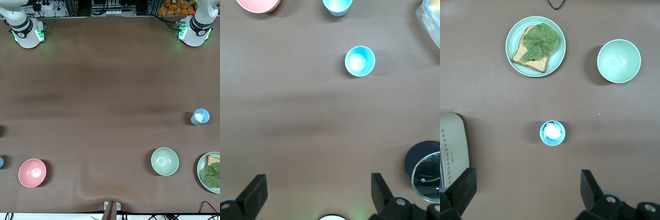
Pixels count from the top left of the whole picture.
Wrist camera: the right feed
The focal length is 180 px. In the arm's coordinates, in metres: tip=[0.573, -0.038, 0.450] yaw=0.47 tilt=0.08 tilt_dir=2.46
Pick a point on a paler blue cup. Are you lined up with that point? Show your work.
Paler blue cup: at (553, 132)
Going straight down, the gripper lands at: (541, 129)
Error right in the image ~ 0.037 m
Error up in the image ~ -0.015 m
Image right, in the arm's axes = (cos(yaw), sin(yaw)) = (cos(0.47), sin(0.47)) = (0.892, 0.453)
Image up, in the arm's axes = (-sin(yaw), cos(yaw)) = (-0.453, 0.892)
Move = error right * image right + error up * image up = 0.037 * (0.892, 0.453) + (-0.015) * (-0.453, 0.892) = (0.040, 0.003) m
New position = tip + move = (0.573, -0.038) + (0.040, 0.003) = (0.613, -0.035) m
Distance to move = sqrt(0.040**2 + 0.003**2) = 0.040 m
Lined up (within 0.02 m)? 0.040 >= 0.02, so no
